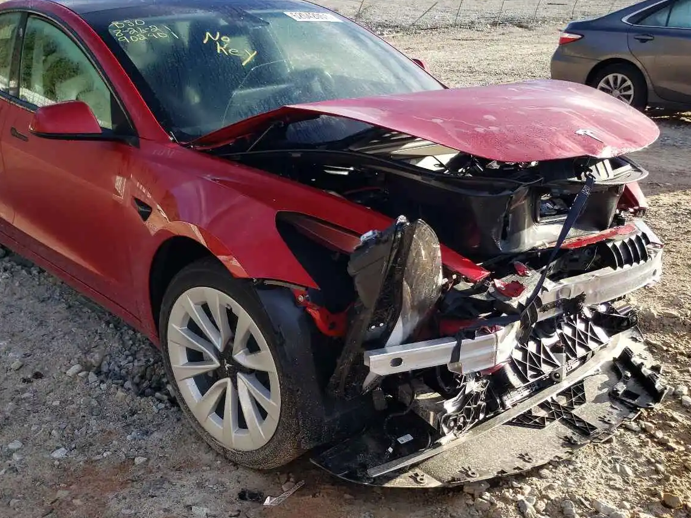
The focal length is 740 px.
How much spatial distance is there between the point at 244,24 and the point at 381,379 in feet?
6.83

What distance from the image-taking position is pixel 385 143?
2.88 metres

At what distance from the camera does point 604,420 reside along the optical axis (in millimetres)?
2962

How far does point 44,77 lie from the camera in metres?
3.63

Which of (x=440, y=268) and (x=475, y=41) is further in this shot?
(x=475, y=41)

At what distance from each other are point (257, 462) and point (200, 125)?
1.39m

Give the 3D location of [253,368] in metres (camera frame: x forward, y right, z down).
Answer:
(2.61, -0.33, 0.39)

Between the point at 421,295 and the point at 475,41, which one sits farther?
the point at 475,41

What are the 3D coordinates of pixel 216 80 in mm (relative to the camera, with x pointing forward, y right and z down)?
(3272, -579, -805)

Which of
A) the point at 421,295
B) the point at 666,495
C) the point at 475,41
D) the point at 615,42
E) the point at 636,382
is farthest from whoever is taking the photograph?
the point at 475,41

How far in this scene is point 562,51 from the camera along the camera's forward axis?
9.12m

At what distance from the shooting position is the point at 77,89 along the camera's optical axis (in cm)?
336

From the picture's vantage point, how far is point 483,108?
2.60 meters

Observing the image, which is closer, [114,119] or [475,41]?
[114,119]

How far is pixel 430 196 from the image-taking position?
103 inches

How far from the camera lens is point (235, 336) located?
264 cm

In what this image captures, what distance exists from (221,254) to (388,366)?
75cm

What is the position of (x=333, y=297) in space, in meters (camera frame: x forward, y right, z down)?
(2.46, -0.04, 0.13)

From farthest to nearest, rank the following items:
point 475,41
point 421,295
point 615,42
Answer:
point 475,41, point 615,42, point 421,295

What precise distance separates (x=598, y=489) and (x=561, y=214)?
1025mm

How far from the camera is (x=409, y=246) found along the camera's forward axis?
7.10 ft

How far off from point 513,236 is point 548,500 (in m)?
0.97

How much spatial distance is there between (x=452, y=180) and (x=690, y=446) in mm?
1533
